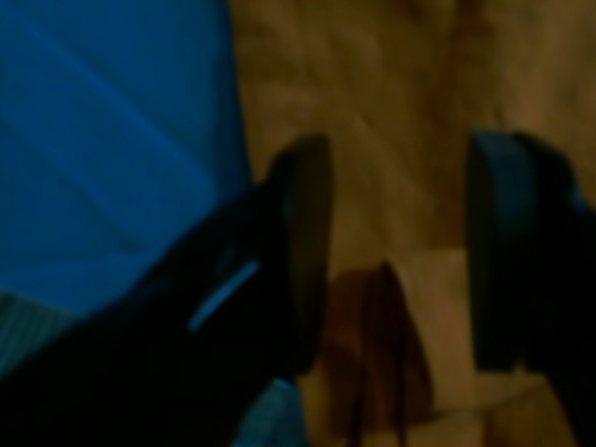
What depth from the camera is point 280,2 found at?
6.91 inches

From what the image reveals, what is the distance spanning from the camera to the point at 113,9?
0.586 ft

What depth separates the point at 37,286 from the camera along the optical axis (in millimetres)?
175

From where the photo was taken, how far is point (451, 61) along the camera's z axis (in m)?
0.172

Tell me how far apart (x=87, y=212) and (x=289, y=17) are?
0.273ft

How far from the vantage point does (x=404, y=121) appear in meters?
0.172

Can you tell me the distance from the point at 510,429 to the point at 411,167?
0.085 m

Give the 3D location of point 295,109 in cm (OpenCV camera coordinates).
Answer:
(0.0, -3.5, 17.4)

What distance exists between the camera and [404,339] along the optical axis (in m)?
0.158

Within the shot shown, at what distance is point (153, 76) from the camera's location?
0.581ft

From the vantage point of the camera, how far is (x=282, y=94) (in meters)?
0.174

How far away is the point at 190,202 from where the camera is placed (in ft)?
0.572

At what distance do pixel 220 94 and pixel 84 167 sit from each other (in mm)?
44

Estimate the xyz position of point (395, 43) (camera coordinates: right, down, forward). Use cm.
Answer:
(3.1, -5.7, 17.3)

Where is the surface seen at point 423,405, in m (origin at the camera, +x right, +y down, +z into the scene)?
(0.036, 0.052, 0.153)

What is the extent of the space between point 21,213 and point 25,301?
0.096 ft

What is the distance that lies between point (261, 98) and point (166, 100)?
2.8 cm

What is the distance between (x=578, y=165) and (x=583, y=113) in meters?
0.018
